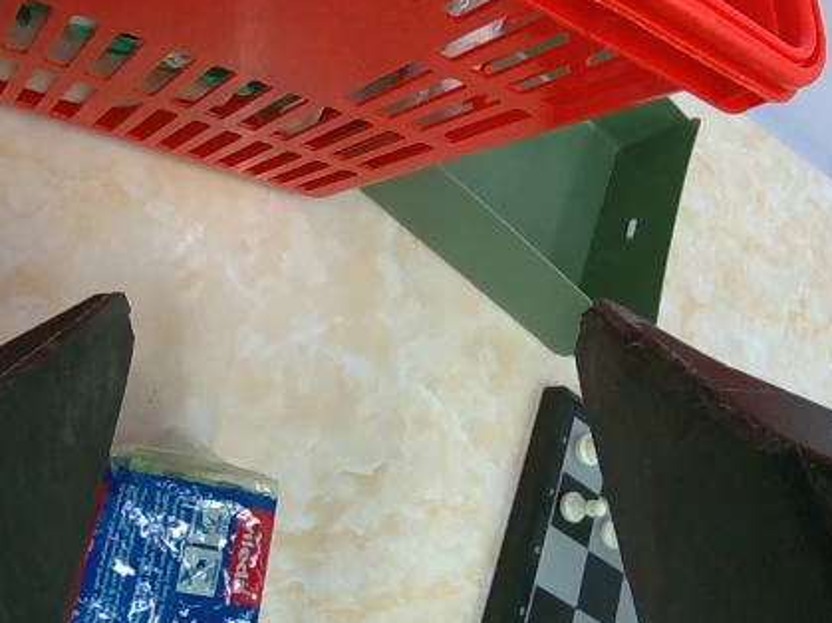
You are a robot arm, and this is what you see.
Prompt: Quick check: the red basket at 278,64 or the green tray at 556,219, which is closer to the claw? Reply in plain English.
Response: It's the red basket.

